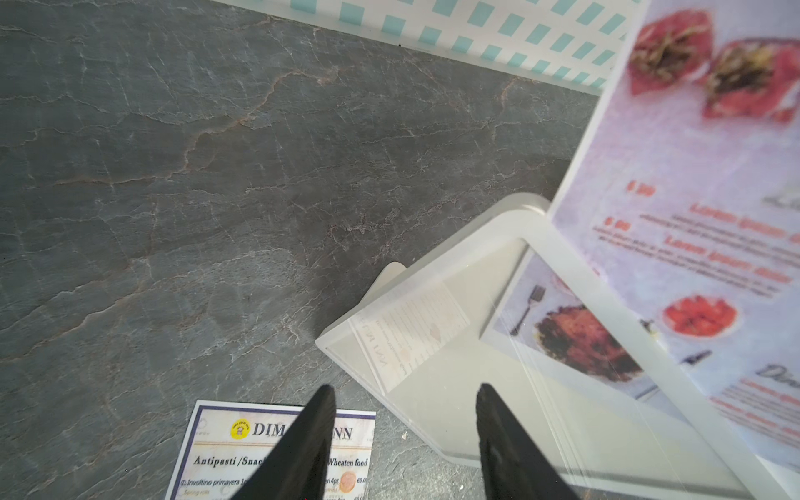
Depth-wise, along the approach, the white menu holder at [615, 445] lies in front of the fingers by 2.0 centimetres.
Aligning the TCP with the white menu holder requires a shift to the right.
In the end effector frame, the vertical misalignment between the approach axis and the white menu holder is 6.0 centimetres down.
